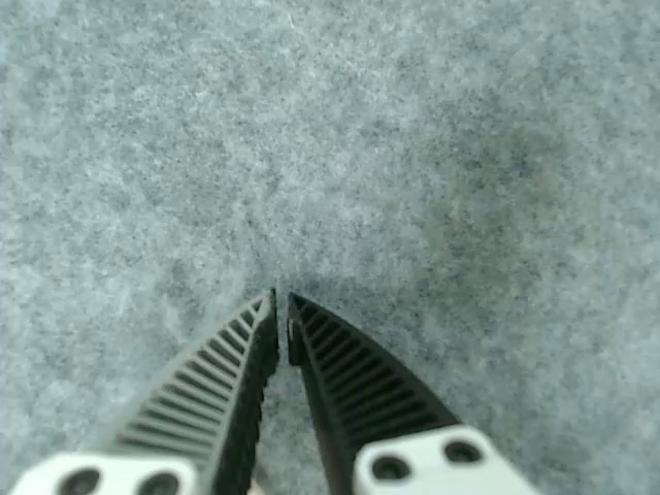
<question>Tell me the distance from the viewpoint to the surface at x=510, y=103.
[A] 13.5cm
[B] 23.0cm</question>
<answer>[A] 13.5cm</answer>
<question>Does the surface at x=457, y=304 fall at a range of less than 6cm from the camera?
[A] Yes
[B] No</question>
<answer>[B] No</answer>
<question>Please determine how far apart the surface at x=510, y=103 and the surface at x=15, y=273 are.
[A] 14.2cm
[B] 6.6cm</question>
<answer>[A] 14.2cm</answer>
